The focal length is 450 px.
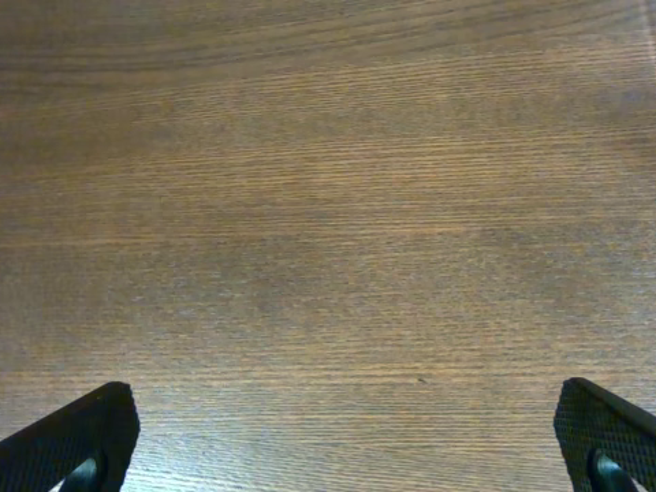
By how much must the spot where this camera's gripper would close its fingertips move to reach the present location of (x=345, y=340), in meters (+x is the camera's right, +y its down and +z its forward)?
(0.004, 0.011, 0.115)

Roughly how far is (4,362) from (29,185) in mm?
104

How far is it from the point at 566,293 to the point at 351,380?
105mm

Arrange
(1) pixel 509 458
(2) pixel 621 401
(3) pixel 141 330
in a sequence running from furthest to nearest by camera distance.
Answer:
(3) pixel 141 330 → (1) pixel 509 458 → (2) pixel 621 401

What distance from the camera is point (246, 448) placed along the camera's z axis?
209mm

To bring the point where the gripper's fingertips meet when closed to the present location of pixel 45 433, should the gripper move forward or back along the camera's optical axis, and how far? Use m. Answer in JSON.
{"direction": "back", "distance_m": 0.023}

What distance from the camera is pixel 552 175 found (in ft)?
0.674

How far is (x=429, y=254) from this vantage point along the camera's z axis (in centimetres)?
21.0

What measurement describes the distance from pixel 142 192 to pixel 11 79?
5.38 inches

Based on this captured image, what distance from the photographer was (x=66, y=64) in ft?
0.956

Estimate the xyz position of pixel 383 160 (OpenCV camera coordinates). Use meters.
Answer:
(0.028, -0.044, 0.227)

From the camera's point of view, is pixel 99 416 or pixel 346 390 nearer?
pixel 99 416

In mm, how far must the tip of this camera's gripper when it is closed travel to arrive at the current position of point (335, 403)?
116

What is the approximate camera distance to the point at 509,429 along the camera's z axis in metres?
0.185

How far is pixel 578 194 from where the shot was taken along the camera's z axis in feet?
0.659

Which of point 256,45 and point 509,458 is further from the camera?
point 256,45

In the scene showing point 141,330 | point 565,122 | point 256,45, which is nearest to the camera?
point 565,122

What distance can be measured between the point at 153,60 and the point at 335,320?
19.6cm

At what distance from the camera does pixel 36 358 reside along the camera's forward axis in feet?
0.806

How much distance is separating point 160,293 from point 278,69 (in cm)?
14.0

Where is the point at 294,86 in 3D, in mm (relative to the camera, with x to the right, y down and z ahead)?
(-18, -89, 249)

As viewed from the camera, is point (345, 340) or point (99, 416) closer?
point (99, 416)

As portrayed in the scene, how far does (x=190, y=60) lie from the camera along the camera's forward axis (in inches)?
10.62

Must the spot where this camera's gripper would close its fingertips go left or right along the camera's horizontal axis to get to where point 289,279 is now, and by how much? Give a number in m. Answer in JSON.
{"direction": "left", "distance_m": 0.023}

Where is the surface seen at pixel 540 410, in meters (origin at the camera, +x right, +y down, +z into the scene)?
(0.091, 0.070, 0.184)

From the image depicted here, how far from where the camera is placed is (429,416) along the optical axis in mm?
194

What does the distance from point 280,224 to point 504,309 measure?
0.383 ft
